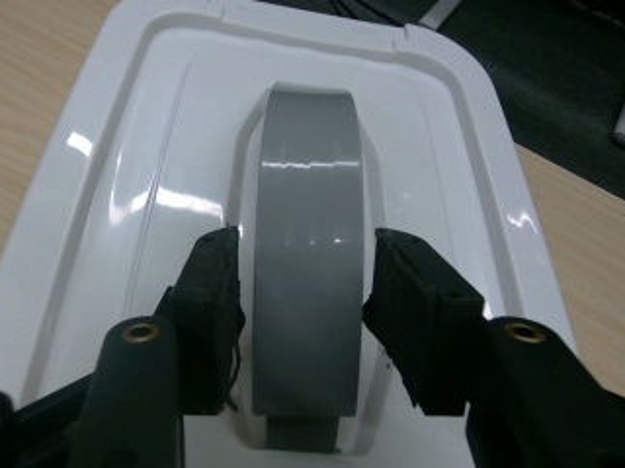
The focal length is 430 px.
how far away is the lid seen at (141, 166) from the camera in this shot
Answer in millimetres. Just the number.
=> 198
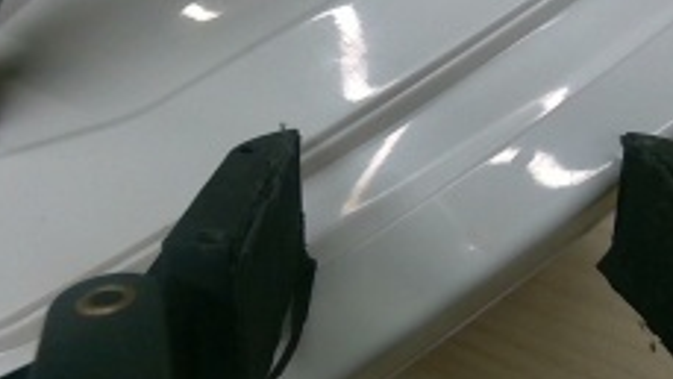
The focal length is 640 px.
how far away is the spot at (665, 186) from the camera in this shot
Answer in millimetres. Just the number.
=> 81
